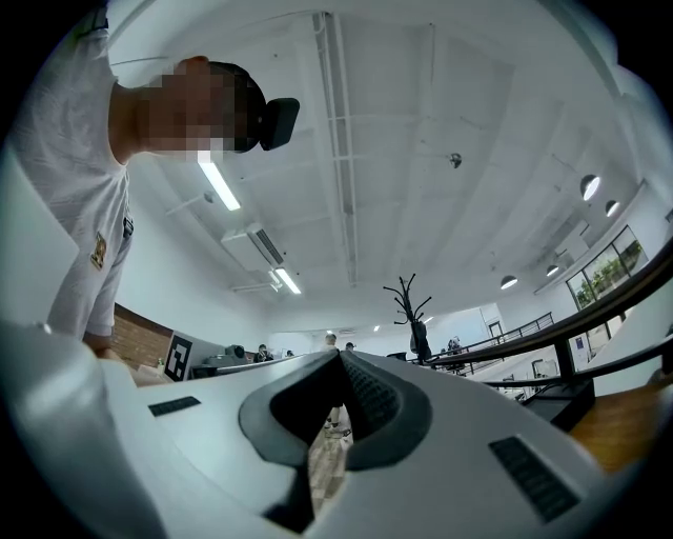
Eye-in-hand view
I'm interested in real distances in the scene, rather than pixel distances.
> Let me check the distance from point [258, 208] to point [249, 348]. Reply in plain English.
About 14 ft.
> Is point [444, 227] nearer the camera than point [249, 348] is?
Yes.
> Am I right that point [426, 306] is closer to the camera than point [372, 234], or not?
No.
